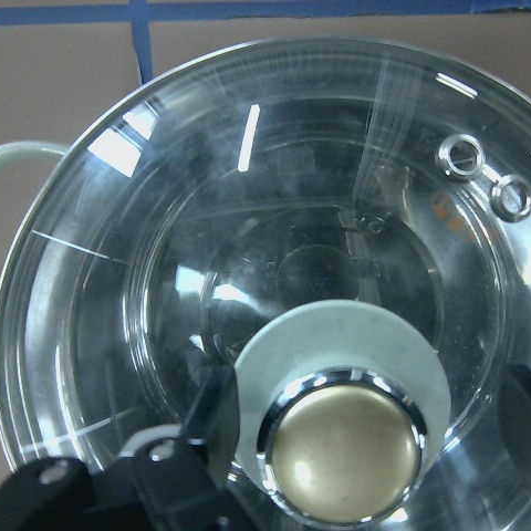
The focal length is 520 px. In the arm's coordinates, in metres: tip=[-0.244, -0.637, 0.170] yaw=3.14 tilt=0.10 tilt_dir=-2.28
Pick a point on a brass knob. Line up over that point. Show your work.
Brass knob: pixel (344, 444)
Spot straight below the gripper: (368, 389)
Gap right in the picture ≈ -0.009 m
Gap up in the picture ≈ -0.002 m
Picture right, in the arm's axes = (cos(yaw), sin(yaw)) = (cos(3.14), sin(3.14)) = (-1.000, 0.002)
Picture up, in the arm's axes = (-sin(yaw), cos(yaw)) = (-0.002, -1.000)
Move = gap right × picture right + gap up × picture up = -0.009 × (-1.000, 0.002) + (-0.002) × (-0.002, -1.000) = (0.009, 0.002) m
Target = tip + move = (-0.244, -0.637) + (0.009, 0.002) = (-0.235, -0.635) m
Distance to move = √(0.009² + 0.002²) = 0.009 m
Lined up already (within 0.02 m)? 0.009 < 0.02, so yes
